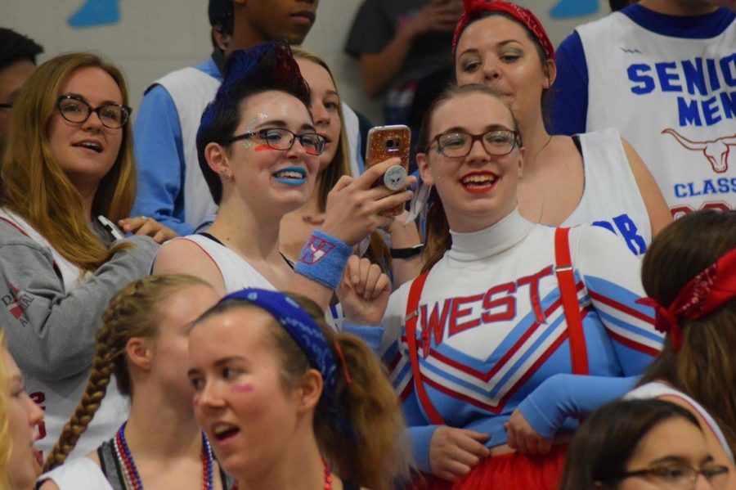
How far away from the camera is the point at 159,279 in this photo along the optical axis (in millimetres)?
6535

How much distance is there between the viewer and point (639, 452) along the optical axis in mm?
4992

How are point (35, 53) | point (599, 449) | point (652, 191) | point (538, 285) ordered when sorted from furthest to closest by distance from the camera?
point (35, 53) → point (652, 191) → point (538, 285) → point (599, 449)

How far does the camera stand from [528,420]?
624cm

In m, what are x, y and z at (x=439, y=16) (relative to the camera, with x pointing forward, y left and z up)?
(11.06, -0.29, 0.92)

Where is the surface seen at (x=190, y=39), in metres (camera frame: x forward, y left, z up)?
(11.88, 0.77, 0.89)

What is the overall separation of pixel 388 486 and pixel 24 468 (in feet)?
2.88

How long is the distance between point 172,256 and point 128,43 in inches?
196

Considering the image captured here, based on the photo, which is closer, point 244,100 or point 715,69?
point 244,100

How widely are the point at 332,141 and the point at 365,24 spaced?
135 inches

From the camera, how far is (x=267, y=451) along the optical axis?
17.8 ft

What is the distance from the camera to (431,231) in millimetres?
7539

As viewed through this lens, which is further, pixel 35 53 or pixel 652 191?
pixel 35 53

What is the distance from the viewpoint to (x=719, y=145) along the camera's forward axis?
355 inches

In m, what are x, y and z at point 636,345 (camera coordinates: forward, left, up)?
(6.48, -0.64, -0.24)

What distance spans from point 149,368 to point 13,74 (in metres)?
3.07

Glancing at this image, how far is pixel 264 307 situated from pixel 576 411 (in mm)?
896

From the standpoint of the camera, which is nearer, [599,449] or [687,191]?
[599,449]

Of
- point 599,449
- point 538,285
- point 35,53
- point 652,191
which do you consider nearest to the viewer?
point 599,449

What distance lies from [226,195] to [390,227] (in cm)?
93

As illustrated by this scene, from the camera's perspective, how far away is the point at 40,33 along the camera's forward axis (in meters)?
11.4

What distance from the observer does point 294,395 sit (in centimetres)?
557

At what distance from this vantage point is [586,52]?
30.1ft
